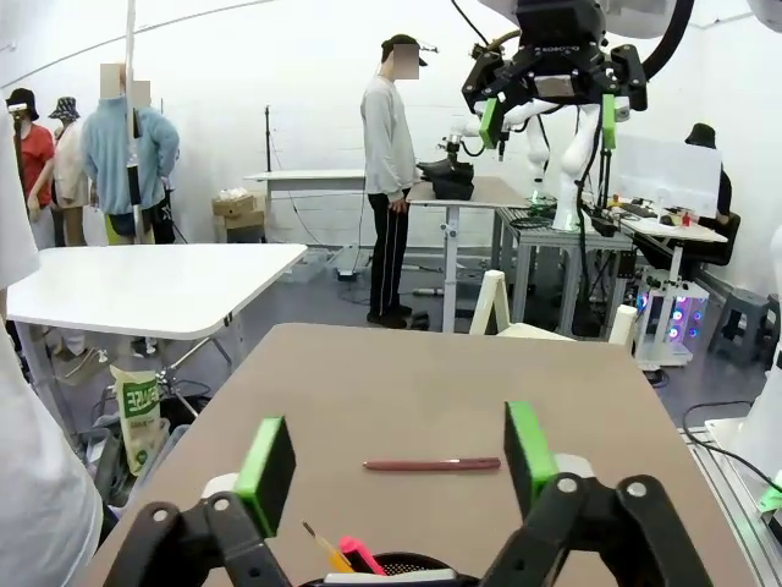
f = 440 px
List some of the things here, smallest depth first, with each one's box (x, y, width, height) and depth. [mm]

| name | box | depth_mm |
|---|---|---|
| pink highlighter | [338, 536, 48, 40] | 215 |
| black mesh pen holder | [302, 553, 177, 34] | 232 |
| brown pen | [363, 457, 138, 15] | 435 |
| white table | [7, 245, 300, 188] | 898 |
| white folding chair | [469, 270, 168, 82] | 1190 |
| green and white bag | [110, 366, 53, 110] | 1514 |
| whiteboard | [611, 135, 111, 83] | 2063 |
| gray stool | [762, 294, 20, 74] | 2093 |
| white table | [618, 218, 109, 151] | 2285 |
| gray stool | [709, 290, 61, 77] | 2339 |
| white table | [407, 177, 117, 156] | 2361 |
| white table | [244, 169, 120, 29] | 3507 |
| cardboard box | [213, 193, 44, 25] | 3752 |
| cardboard box | [224, 210, 41, 20] | 3840 |

